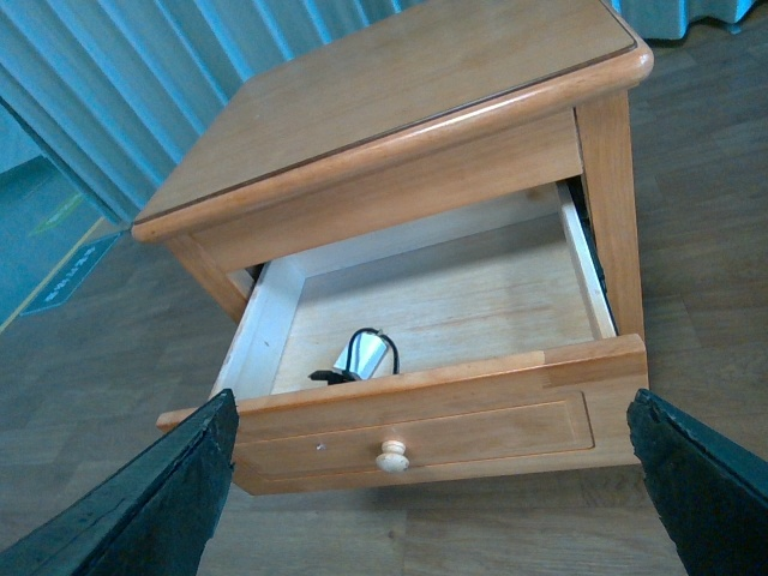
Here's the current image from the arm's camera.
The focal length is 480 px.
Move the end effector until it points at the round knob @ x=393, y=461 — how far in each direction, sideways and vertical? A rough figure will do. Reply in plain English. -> The gripper is lined up with the round knob @ x=393, y=461 once it moves 0 centimetres left and 22 centimetres down.
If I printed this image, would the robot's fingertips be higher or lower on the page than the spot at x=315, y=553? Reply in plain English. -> In the image, the robot's fingertips appear higher than the spot at x=315, y=553.
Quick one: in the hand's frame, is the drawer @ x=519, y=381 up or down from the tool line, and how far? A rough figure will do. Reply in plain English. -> In the gripper frame, the vertical correction needed to align with the drawer @ x=519, y=381 is 13 centimetres down.
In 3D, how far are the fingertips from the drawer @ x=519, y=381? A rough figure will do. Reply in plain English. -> The drawer @ x=519, y=381 lies roughly 22 centimetres from the fingertips.
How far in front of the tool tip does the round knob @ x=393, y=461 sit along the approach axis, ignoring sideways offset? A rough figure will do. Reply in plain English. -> The forward distance from the fingertips along the gripper's pointing direction to the round knob @ x=393, y=461 is 17 centimetres.
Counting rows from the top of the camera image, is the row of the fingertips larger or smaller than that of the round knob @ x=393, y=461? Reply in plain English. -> The row number is smaller for the fingertips.
